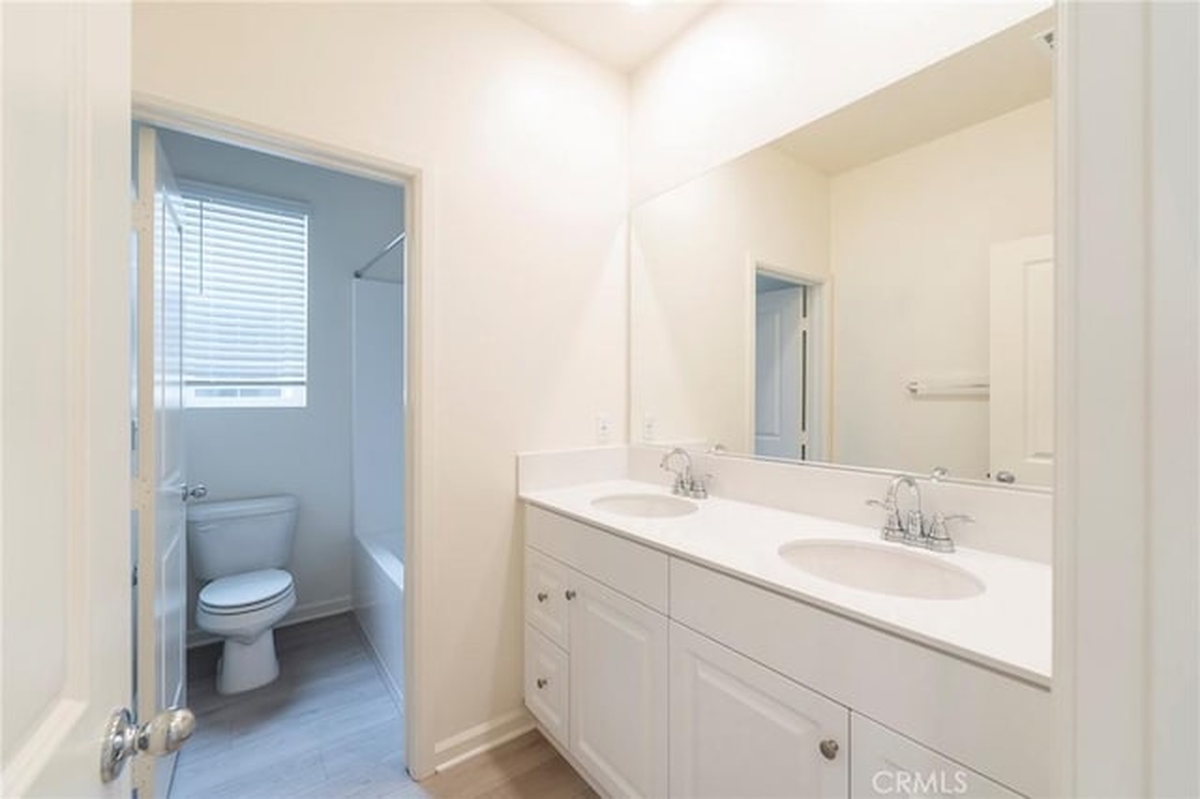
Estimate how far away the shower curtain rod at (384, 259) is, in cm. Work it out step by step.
Endpoints: (353, 272), (402, 272)
Real size ≈ 27.2 cm
Apparent size = 402 - 353 = 49 px
Focal length ≈ 500 px
Distance from the camera = focal length * real size / apparent size = 500 * 27.2 / 49 = 277.6 cm
